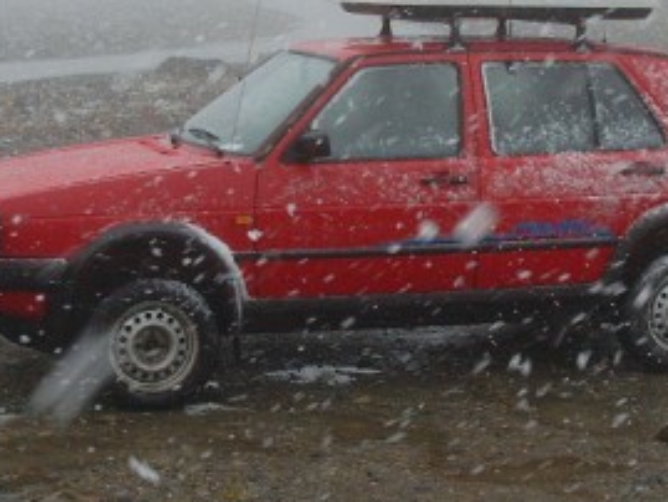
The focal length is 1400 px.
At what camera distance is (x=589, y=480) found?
601 cm

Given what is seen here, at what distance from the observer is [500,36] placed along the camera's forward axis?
7.54 m

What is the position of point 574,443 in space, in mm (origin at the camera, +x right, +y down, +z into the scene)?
(1113, 885, 6515)

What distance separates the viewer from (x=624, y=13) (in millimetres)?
7538

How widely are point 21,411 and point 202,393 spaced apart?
88cm

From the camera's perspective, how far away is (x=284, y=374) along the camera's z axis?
304 inches

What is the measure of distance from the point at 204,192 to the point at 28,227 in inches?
32.7

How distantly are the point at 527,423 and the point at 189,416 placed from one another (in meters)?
1.63

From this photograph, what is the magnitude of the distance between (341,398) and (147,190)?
150 centimetres

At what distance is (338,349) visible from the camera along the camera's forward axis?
8.31 m

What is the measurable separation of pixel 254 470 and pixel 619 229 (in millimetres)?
2413

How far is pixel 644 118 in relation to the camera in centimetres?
749

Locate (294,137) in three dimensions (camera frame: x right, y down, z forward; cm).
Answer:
(-19, -56, 691)

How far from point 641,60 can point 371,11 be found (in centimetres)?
152

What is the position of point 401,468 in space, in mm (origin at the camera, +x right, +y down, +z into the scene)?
(297, 947, 6241)

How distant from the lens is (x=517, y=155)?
23.6 ft

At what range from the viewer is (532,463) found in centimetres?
625

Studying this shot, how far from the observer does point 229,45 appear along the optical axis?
35.1 m
